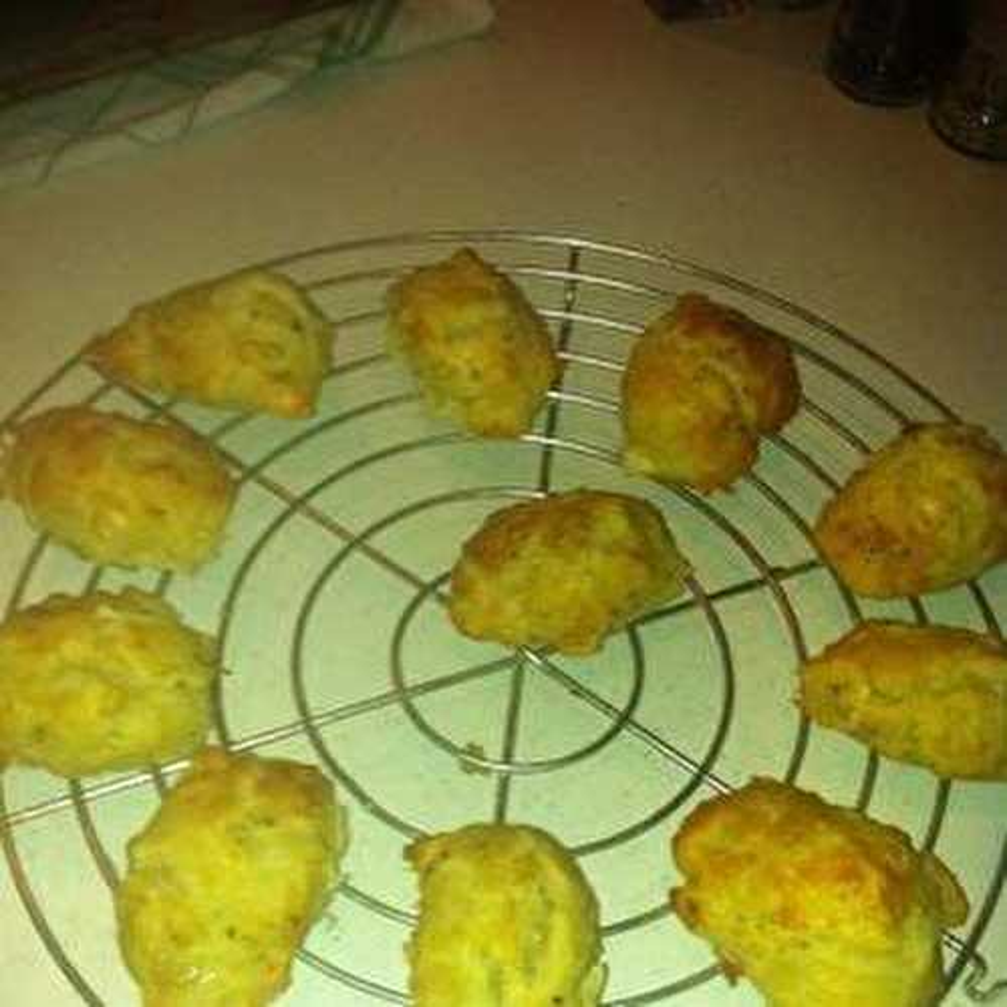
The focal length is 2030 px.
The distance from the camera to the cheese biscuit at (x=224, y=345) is 60.2 cm.
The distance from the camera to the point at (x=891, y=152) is 76.0 cm.
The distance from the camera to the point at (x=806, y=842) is 50.7 cm.
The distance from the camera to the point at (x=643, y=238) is 71.2 cm.
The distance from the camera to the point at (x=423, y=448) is 62.2 cm.
